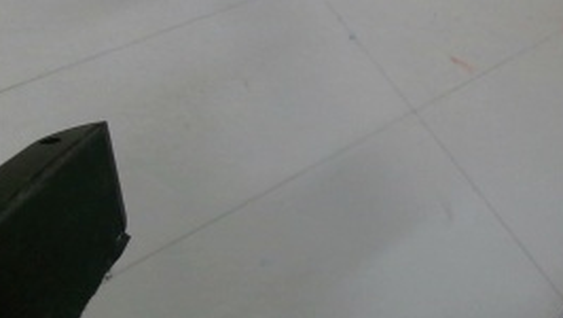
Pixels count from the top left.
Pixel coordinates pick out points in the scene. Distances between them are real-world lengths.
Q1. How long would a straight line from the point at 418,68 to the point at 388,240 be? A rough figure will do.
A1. 9 centimeters.

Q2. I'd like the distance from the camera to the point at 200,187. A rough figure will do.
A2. 19 centimeters.

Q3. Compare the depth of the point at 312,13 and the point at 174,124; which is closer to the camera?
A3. The point at 174,124.

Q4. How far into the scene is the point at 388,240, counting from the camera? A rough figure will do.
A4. 18 centimeters.

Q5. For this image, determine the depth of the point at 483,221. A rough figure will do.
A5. 19 centimeters.

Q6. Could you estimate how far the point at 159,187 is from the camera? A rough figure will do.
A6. 19 centimeters.

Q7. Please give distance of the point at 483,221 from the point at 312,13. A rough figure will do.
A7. 13 centimeters.

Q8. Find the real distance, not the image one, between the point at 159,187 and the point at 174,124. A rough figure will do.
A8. 3 centimeters.

